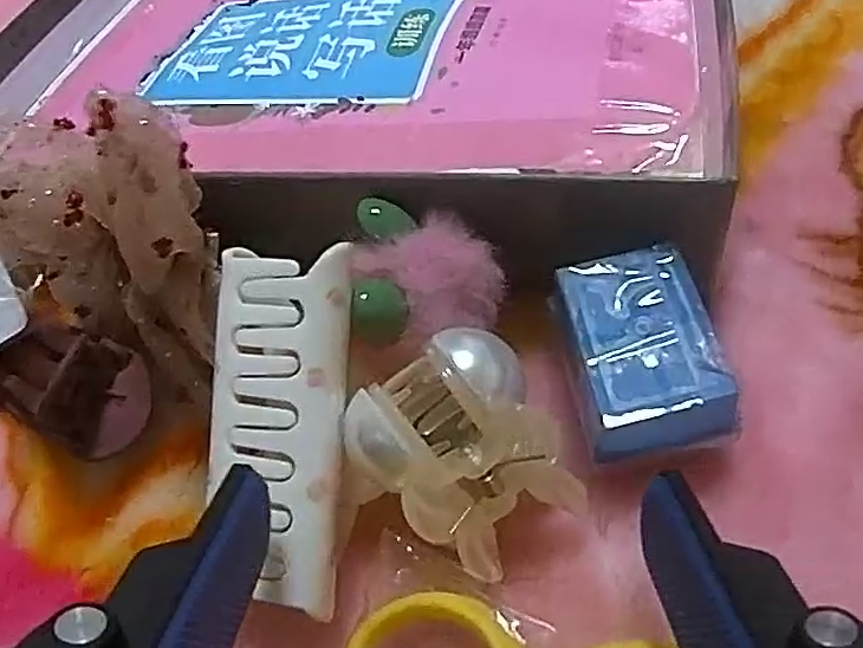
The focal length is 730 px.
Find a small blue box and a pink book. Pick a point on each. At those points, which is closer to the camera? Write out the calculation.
Small blue box: pixel (646, 370), depth ~ 13.8 cm
Pink book: pixel (344, 57), depth ~ 26.1 cm
Compare the depths: 13.8 < 26.1
Closer to the camera: small blue box
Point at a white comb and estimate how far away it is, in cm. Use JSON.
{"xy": [285, 423], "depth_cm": 13.5}
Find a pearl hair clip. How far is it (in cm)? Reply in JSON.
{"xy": [451, 435], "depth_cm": 13.2}
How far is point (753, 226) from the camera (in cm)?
19.2
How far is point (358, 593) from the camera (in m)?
0.143
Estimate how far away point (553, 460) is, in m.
0.132
